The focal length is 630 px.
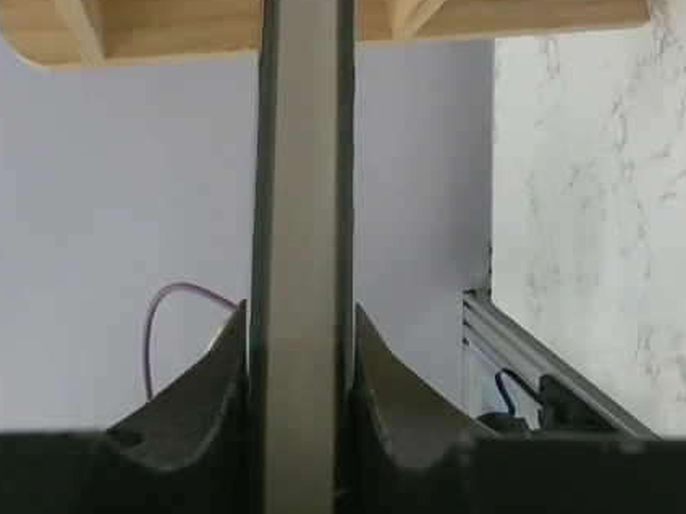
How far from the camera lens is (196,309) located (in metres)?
0.817

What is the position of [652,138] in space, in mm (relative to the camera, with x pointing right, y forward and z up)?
(251, 519, 97)

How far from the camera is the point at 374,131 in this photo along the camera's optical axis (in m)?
0.804

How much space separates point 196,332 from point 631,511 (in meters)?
0.823

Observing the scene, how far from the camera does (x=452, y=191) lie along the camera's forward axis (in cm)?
86.1

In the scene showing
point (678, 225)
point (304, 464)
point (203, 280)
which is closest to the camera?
point (304, 464)

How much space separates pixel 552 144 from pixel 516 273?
18.1 cm

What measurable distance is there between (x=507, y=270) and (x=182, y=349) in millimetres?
428

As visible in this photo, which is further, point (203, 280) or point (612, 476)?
point (203, 280)

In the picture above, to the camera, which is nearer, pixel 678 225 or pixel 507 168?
pixel 678 225

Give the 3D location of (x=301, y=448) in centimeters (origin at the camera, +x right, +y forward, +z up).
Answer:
(-0.6, 9.7, -2.9)

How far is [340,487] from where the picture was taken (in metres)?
0.096

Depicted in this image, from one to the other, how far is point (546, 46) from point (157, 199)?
0.471 metres

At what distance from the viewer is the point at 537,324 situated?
2.438 feet

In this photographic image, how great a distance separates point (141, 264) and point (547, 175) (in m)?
0.489

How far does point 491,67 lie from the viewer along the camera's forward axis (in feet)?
2.665

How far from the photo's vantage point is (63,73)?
68.8cm

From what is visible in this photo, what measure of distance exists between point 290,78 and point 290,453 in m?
0.058

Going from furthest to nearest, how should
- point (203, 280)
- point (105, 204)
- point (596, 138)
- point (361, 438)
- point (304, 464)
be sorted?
point (203, 280) → point (105, 204) → point (596, 138) → point (304, 464) → point (361, 438)

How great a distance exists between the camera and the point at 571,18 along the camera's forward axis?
0.483 meters

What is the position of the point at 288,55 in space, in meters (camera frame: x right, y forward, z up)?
(-0.009, 0.100, 0.033)

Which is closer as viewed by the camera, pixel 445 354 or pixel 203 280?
pixel 203 280

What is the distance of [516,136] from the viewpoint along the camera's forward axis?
0.719 metres
